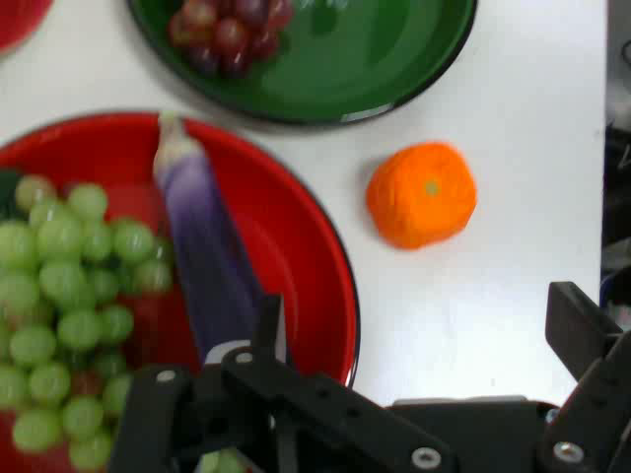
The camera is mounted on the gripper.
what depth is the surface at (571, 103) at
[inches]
15.8 in
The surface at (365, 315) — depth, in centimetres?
35.7 cm
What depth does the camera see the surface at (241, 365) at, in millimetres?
129 mm
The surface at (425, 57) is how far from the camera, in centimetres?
37.5 cm
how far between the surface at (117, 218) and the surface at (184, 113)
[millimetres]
88 mm
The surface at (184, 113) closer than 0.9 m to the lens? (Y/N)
Y
